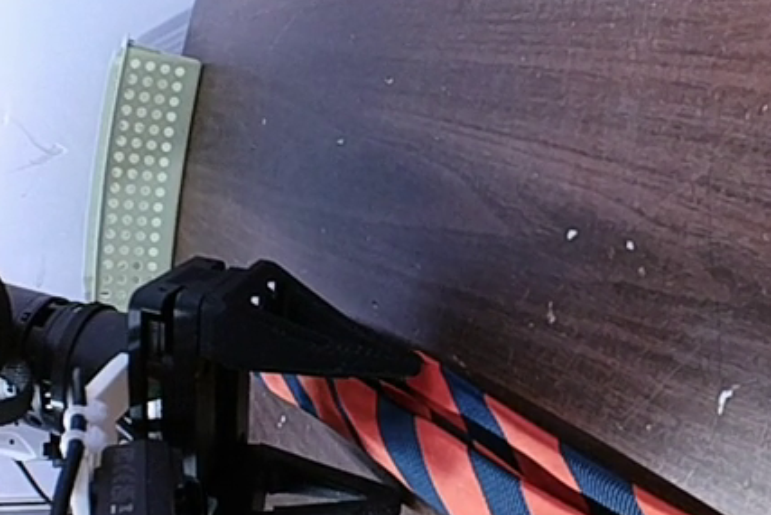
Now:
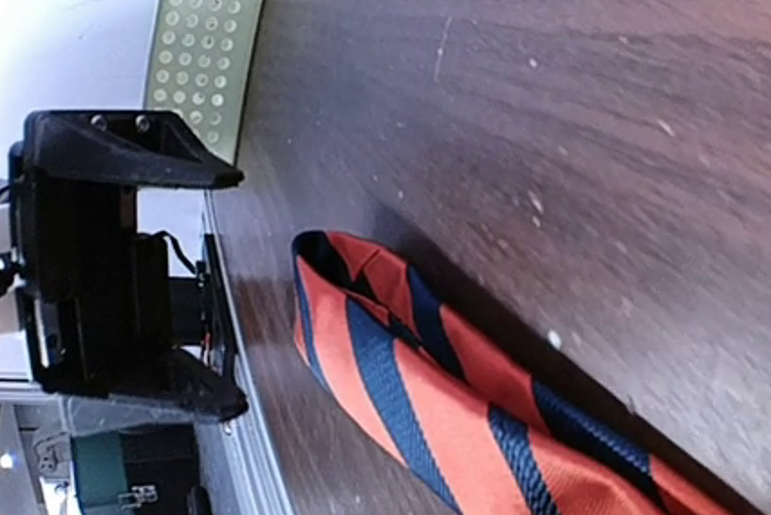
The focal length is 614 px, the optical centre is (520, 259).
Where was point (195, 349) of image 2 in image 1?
hidden
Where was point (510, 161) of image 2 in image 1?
[359, 286]
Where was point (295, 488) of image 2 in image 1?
out of view
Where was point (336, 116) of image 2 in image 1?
hidden
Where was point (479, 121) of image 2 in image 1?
[344, 267]
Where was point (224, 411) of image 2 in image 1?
moved
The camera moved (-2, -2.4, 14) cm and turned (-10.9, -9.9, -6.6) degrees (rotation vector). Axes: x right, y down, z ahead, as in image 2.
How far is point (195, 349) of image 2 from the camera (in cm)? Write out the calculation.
In image 1: hidden, so can't triangulate
Estimated depth ≈ 48.7 cm
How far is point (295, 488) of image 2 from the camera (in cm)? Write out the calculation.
In image 1: out of view, so can't triangulate
Estimated depth ≈ 28.5 cm
